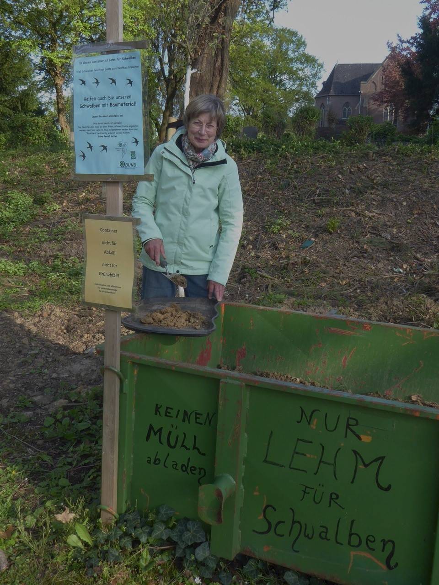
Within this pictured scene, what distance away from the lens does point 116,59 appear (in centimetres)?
229

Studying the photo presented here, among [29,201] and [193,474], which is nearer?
[193,474]

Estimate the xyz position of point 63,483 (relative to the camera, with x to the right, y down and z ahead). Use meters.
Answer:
(-0.93, 1.14, 3.10)

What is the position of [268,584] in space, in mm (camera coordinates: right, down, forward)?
(220, 1308, 2318)

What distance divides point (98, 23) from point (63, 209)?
63.9 ft

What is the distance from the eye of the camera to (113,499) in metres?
2.57

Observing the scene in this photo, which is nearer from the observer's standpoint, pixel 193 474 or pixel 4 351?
pixel 193 474

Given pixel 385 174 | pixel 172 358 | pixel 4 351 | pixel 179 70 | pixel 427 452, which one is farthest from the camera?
pixel 179 70

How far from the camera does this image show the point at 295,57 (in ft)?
185

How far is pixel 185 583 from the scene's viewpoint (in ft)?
7.73

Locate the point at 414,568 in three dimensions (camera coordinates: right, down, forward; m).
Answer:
(0.76, 1.07, 2.01)

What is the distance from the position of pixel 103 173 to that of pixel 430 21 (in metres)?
31.2

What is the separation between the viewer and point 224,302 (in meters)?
3.39

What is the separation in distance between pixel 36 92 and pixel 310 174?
67.8 ft

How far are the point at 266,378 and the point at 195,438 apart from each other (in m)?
0.49

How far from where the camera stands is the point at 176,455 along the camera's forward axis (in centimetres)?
244

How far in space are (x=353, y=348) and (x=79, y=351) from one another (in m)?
2.97

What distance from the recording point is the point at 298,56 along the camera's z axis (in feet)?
186

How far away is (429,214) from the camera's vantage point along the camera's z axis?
809 centimetres

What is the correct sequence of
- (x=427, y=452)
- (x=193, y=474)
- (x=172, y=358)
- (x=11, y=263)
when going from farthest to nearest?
(x=11, y=263), (x=172, y=358), (x=193, y=474), (x=427, y=452)

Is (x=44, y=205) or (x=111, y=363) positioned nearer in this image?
(x=111, y=363)

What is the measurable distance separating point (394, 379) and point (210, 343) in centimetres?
115

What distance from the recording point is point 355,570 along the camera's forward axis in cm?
210
